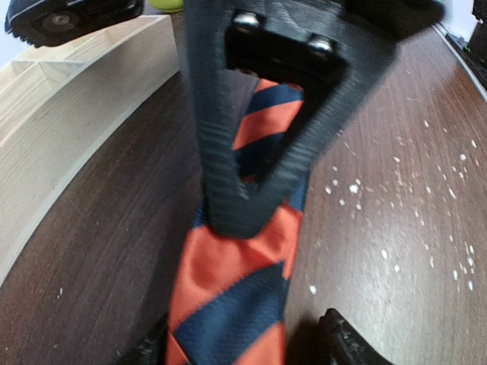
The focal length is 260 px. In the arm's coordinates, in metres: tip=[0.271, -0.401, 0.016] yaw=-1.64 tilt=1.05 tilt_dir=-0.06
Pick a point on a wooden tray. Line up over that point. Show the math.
Wooden tray: pixel (68, 94)
Spot straight below the gripper: (252, 323)
Error right in the image ≈ -0.104 m
Error up in the image ≈ 0.099 m
Image right, in the arm's axes = (cos(yaw), sin(yaw)) = (cos(-1.64), sin(-1.64)) = (-0.069, -0.998)
Image up, in the arm's axes = (-sin(yaw), cos(yaw)) = (0.998, -0.069)
Move = error right × image right + error up × image up = -0.104 × (-0.069, -0.998) + 0.099 × (0.998, -0.069) = (0.106, 0.097) m
Target = tip + move = (0.271, -0.401) + (0.106, 0.097) = (0.377, -0.304) m
Length of the move = √(0.106² + 0.097²) = 0.144 m
Lined up before the move (within 0.02 m)? 0.144 ≥ 0.02, so no
